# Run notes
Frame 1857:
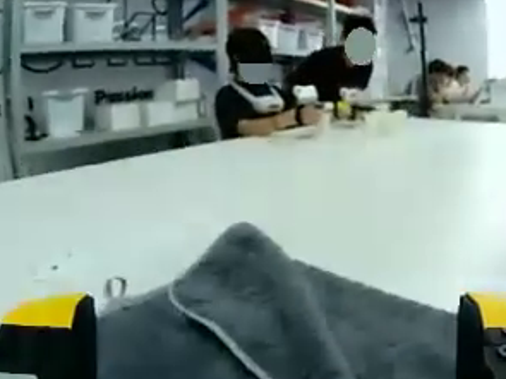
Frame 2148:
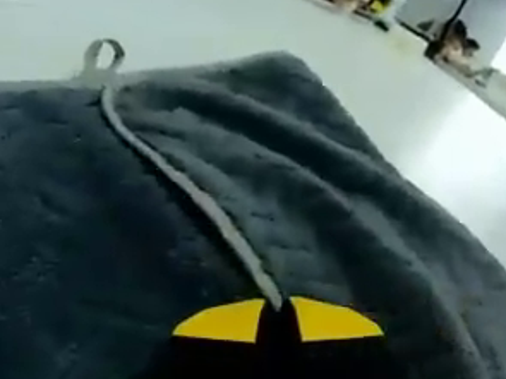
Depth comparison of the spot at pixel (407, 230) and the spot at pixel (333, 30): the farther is the spot at pixel (333, 30).
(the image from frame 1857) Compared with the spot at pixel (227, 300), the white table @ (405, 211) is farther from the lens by 237 mm.
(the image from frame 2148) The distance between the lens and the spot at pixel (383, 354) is 79 mm.
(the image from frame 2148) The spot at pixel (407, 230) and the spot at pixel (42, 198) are 178 mm apart.
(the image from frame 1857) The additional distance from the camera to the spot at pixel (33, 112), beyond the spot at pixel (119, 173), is 1293 mm.
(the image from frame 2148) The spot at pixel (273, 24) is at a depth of 513 mm.
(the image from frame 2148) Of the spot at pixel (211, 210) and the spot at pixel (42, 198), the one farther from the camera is the spot at pixel (211, 210).
